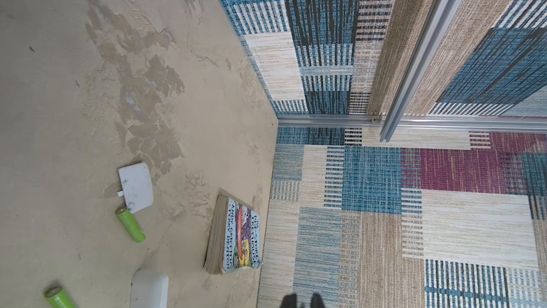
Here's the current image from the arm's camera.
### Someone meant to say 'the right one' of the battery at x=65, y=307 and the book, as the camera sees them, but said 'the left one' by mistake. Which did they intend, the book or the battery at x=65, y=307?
The book

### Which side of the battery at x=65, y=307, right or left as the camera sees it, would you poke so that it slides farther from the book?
Right

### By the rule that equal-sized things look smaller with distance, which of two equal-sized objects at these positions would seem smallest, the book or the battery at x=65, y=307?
The book

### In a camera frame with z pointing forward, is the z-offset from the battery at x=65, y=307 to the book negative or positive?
Positive

